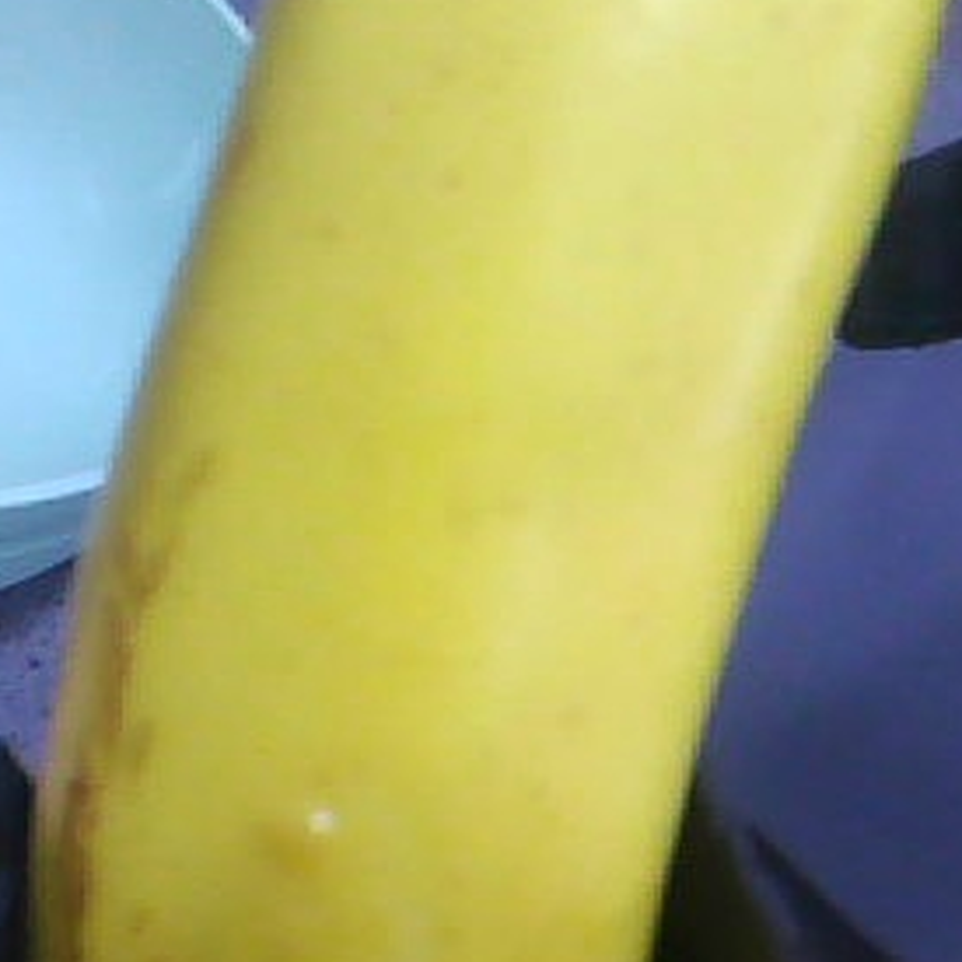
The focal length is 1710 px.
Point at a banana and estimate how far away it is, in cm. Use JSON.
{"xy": [596, 47], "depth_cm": 9.1}
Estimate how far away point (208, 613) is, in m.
0.093
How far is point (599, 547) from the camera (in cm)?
9.3
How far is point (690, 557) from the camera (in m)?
0.097
